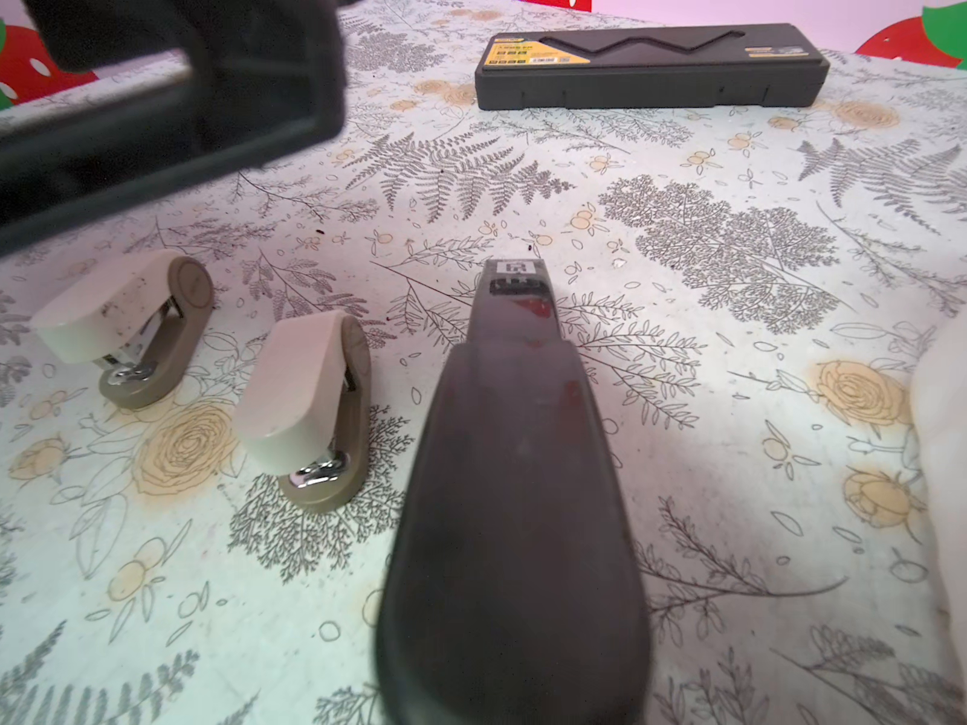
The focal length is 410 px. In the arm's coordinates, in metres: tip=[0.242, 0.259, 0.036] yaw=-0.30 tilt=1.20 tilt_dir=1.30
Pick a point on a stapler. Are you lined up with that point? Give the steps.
Stapler: pixel (129, 318)
Going straight down, the gripper lands at: (516, 612)
Gap right in the picture ≈ -0.147 m
Gap up in the picture ≈ 0.089 m
Picture right, in the arm's axes = (cos(yaw), sin(yaw)) = (cos(-0.30), sin(-0.30)) = (0.955, -0.296)
Picture up, in the arm's axes = (-sin(yaw), cos(yaw)) = (0.296, 0.955)
Move = gap right * picture right + gap up * picture up = -0.147 * (0.955, -0.296) + 0.089 * (0.296, 0.955) = (-0.114, 0.129) m
Goal = tip + move = (0.242, 0.259) + (-0.114, 0.129) = (0.128, 0.388) m
Distance to move = sqrt((-0.114)^2 + 0.129^2) = 0.172 m
Lined up (within 0.02 m)? 0.172 >= 0.02, so no
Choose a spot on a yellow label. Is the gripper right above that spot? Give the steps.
Yellow label: pixel (512, 51)
Going straight down, the gripper lands at: (516, 612)
Gap right in the picture ≈ 0.002 m
Gap up in the picture ≈ 0.355 m
Picture right, in the arm's axes = (cos(yaw), sin(yaw)) = (cos(-0.30), sin(-0.30)) = (0.955, -0.296)
Picture up, in the arm's axes = (-sin(yaw), cos(yaw)) = (0.296, 0.955)
Move = gap right * picture right + gap up * picture up = 0.002 * (0.955, -0.296) + 0.355 * (0.296, 0.955) = (0.107, 0.338) m
Goal = tip + move = (0.242, 0.259) + (0.107, 0.338) = (0.349, 0.597) m
Distance to move = sqrt(0.107^2 + 0.338^2) = 0.355 m
Lined up (within 0.02 m)? 0.355 >= 0.02, so no
